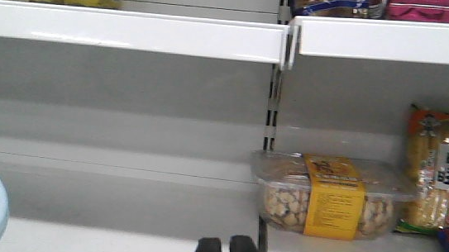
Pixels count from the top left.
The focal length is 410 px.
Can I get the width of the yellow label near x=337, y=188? ~0.073 m.
